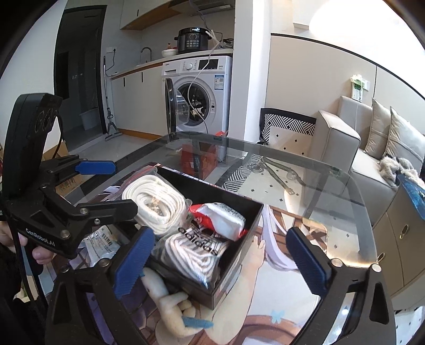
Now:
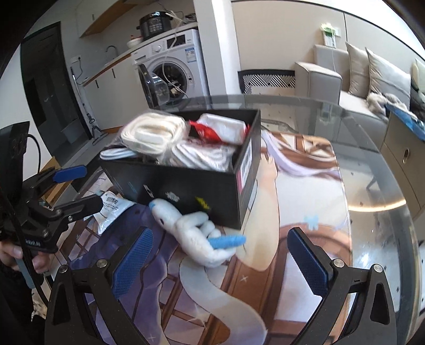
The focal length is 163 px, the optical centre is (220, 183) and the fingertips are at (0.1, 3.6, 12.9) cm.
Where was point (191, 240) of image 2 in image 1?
[169, 318]
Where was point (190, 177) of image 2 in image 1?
[176, 277]
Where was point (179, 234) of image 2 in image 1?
[160, 309]
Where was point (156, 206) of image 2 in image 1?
[145, 277]
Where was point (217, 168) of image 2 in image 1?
[201, 277]
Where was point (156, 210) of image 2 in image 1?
[145, 281]
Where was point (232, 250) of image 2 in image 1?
[200, 328]
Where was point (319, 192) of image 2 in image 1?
[295, 288]
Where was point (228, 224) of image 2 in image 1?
[204, 304]
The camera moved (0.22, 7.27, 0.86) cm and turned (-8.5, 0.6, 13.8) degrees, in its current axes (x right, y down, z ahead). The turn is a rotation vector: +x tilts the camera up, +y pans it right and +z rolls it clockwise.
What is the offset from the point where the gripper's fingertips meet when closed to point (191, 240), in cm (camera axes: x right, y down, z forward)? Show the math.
Match in image 1: (169, 318)
Lens distortion: too large to triangulate
Depth by eye: about 11.6 cm
Right of the camera: about -2.2 cm
Down from the camera: about 4.2 cm
Offset = (right, down, depth) - fingertips = (-2.2, 4.2, 11.6) - (0.1, 3.6, 12.9) = (-2.3, 0.6, -1.3) cm
Would the fingertips close on that exact spot? maybe
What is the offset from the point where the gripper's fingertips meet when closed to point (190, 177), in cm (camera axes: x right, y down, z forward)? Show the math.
Match in image 1: (176, 277)
Lens distortion: too large to triangulate
Depth by eye: about 11.9 cm
Right of the camera = (x - centre x) * depth / focal length = (190 - 220) * 11.9 / 163 = -2.2 cm
Down from the camera = (y - centre y) * depth / focal length = (177 - 183) * 11.9 / 163 = -0.4 cm
Offset = (right, down, depth) - fingertips = (-2.2, -0.4, 11.9) - (0.1, 3.6, 12.9) = (-2.3, -4.0, -1.0) cm
Would the fingertips close on that exact spot? no
